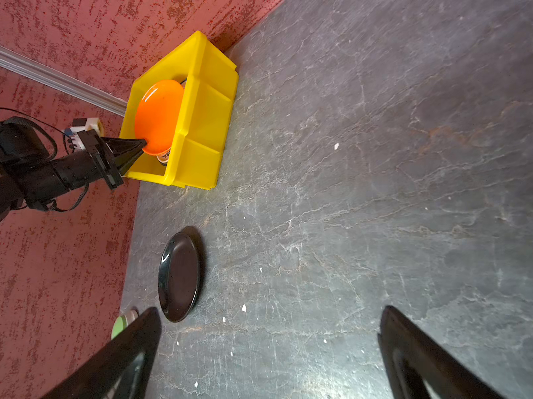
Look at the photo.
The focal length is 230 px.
Measured along the approach axis, the fingertips are short of the yellow plastic bin near (196, 63) by 349 mm.
Along where the gripper points, the separation between its tips and the glossy black plate near (178, 277) is 261 mm.
Lining up the fingers on the yellow plastic bin near (196, 63) means moving them 108 mm left and 101 mm up.
